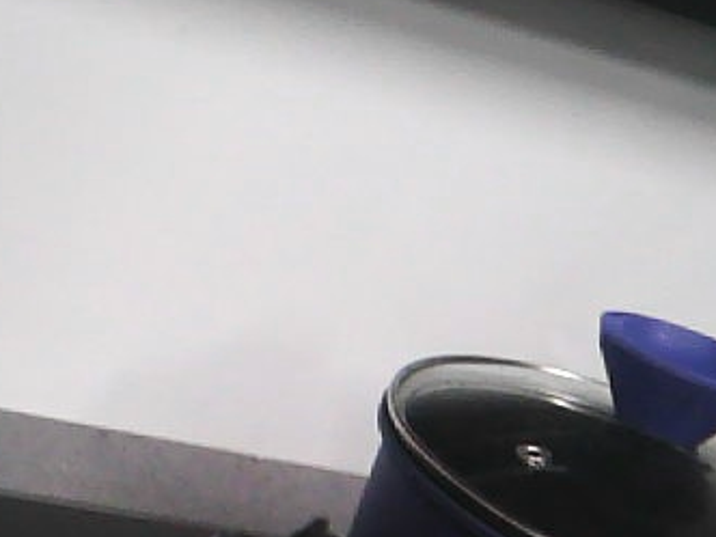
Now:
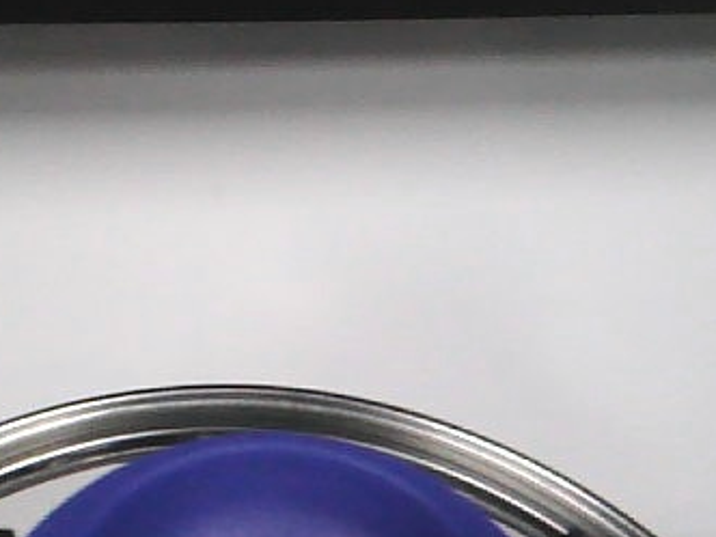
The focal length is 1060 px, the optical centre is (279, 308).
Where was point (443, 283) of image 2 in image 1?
[322, 147]
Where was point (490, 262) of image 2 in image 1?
[360, 141]
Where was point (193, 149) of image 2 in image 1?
out of view
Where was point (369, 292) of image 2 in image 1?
[266, 138]
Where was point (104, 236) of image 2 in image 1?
[79, 29]
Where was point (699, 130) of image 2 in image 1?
[527, 83]
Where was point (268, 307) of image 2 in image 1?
[187, 127]
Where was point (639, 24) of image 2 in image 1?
out of view
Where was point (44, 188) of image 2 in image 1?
out of view
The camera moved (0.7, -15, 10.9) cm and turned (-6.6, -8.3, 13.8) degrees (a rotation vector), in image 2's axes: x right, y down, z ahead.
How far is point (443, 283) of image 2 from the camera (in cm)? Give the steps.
Same point in image 1: (322, 147)
Lens distortion: small
Without the rotation = (322, 147) rotated by (6.6, 8.3, -13.8) degrees = (423, -8)
Disparity in y = -8 - 283 = -291 px
Pixels from centre = -8 - 308 = -316 px
Depth = (focal length × move down - pixels from centre × move ahead) / disparity = (1060 × (-15) - (-316) × 10.9) / (-291) = (-15900 - (-3444.4)) / (-291) = -12455.6 / (-291) = 42.8 cm
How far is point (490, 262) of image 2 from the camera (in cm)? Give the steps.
Same point in image 1: (360, 141)
Lens distortion: small
Without the rotation = (360, 141) rotated by (6.6, 8.3, -13.8) degrees = (460, -25)
Disparity in y = -25 - 262 = -287 px
Pixels from centre = -25 - 308 = -333 px
Depth = (focal length × move down - pixels from centre × move ahead) / disparity = (1060 × (-15) - (-333) × 10.9) / (-287) = (-15900 - (-3629.7)) / (-287) = -12270.3 / (-287) = 42.8 cm
